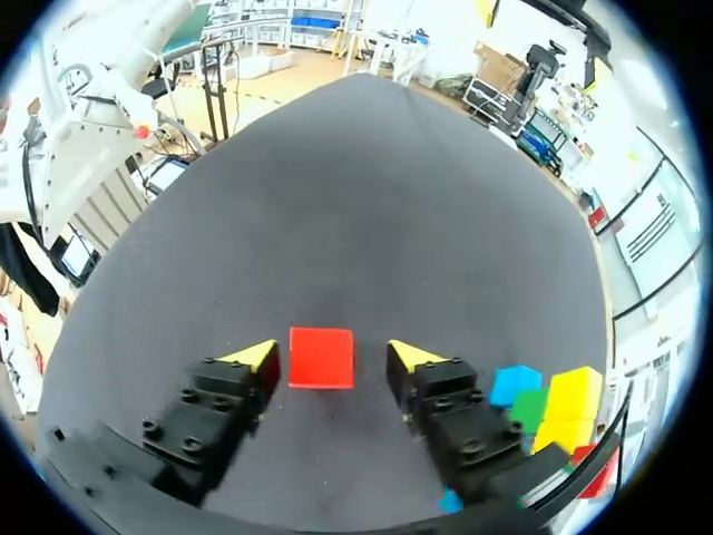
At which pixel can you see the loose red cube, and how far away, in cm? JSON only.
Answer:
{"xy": [323, 357], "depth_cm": 10.4}

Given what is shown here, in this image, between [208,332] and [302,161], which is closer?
[208,332]

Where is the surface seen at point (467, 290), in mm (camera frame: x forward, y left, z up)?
(173, -103, -25)

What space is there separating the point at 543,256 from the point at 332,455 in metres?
0.313

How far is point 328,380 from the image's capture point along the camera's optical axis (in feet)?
0.326

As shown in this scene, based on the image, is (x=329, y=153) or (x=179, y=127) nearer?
(x=329, y=153)

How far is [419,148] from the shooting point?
259 mm

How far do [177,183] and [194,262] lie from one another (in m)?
0.093

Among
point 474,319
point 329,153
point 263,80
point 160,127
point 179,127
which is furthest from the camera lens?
point 263,80

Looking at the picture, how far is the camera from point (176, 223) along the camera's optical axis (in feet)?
0.503

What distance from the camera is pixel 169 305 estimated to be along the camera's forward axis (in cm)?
12.4

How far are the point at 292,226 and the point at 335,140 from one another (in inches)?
4.96

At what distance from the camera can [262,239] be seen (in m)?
0.161

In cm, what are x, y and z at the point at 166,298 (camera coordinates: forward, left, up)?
(12.6, 11.8, -2.6)

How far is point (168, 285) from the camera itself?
0.130m

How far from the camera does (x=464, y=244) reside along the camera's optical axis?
196 millimetres

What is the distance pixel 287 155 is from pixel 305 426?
0.729 feet

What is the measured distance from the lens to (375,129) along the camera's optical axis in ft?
0.856
